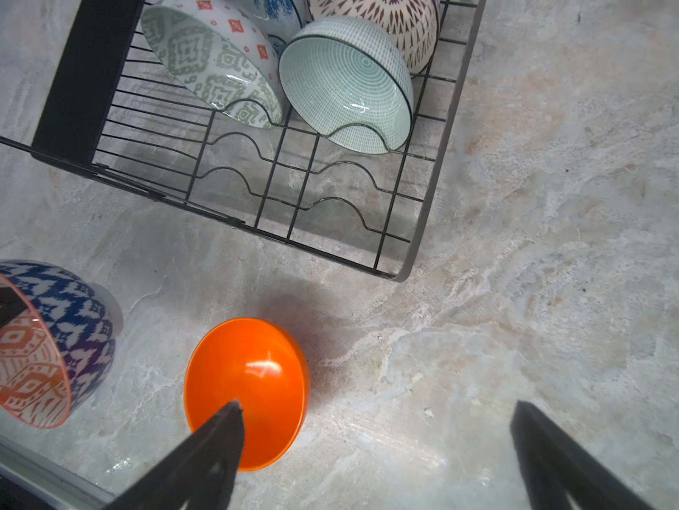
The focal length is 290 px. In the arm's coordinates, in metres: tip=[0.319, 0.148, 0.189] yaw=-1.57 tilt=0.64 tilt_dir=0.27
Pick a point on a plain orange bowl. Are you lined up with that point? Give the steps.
Plain orange bowl: pixel (248, 362)
Going straight down, the gripper lands at: (413, 341)
Error right in the image ≈ -0.153 m
Error up in the image ≈ -0.017 m
Image right, in the arm's axes = (cos(yaw), sin(yaw)) = (cos(-1.57), sin(-1.57)) = (0.001, -1.000)
Image up, in the arm's axes = (-sin(yaw), cos(yaw)) = (1.000, 0.001)
Move = error right × image right + error up × image up = -0.153 × (0.001, -1.000) + (-0.017) × (1.000, 0.001) = (-0.017, 0.153) m
New position = tip + move = (0.319, 0.148) + (-0.017, 0.153) = (0.302, 0.301) m
Distance to move = √((-0.017)² + 0.153²) = 0.154 m
Lined up (within 0.02 m)? 0.154 ≥ 0.02, so no
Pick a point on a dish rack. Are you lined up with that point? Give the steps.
Dish rack: pixel (135, 135)
Going straight down, the gripper lands at: (413, 341)
Error right in the image ≈ -0.341 m
Error up in the image ≈ 0.230 m
Image right, in the arm's axes = (cos(yaw), sin(yaw)) = (cos(-1.57), sin(-1.57)) = (0.001, -1.000)
Image up, in the arm's axes = (-sin(yaw), cos(yaw)) = (1.000, 0.001)
Move = error right × image right + error up × image up = -0.341 × (0.001, -1.000) + 0.230 × (1.000, 0.001) = (0.230, 0.341) m
New position = tip + move = (0.319, 0.148) + (0.230, 0.341) = (0.549, 0.489) m
Distance to move = √(0.230² + 0.341²) = 0.411 m
Lined up (within 0.02 m)? 0.411 ≥ 0.02, so no
